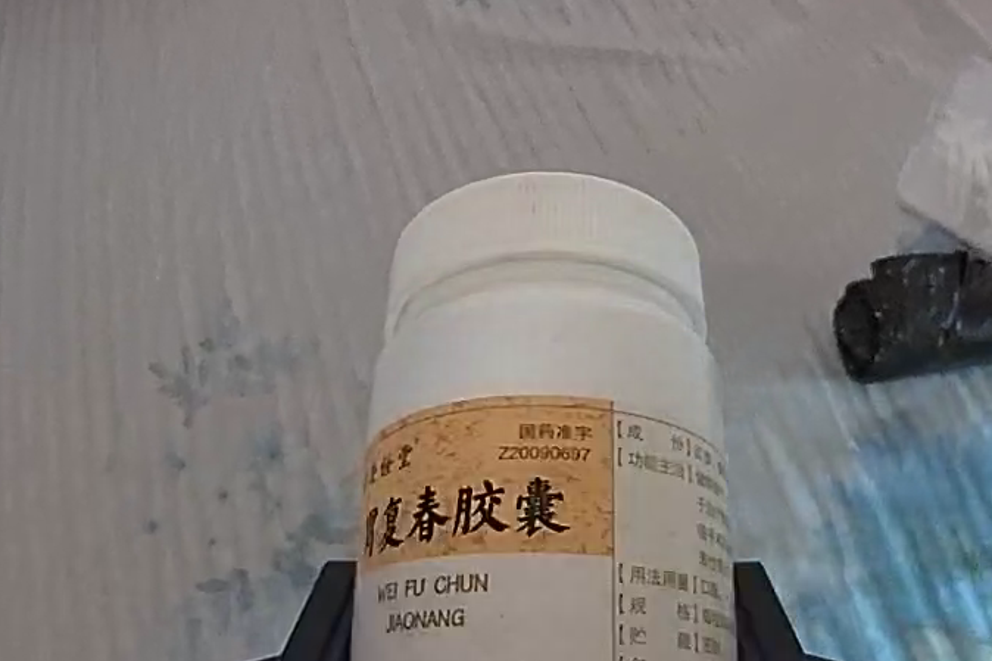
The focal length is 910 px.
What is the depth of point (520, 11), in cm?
38.6
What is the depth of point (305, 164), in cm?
32.8
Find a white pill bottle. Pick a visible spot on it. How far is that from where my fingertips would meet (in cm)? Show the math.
Where the fingertips would meet: pixel (544, 582), depth ≈ 13.1 cm
White pill bottle: pixel (543, 616), depth ≈ 8.6 cm
Forward = object depth - fingertip depth = 8.6 - 13.1 = -4.5 cm
Right of the fingertips ≈ 0.0 cm
Down from the fingertips ≈ -0.9 cm
Total distance = sqrt(forward^2 + right^2 + down^2) = sqrt((-4.5)^2 + 0.0^2 + (-0.9)^2) = 4.6 cm
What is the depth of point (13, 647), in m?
0.223
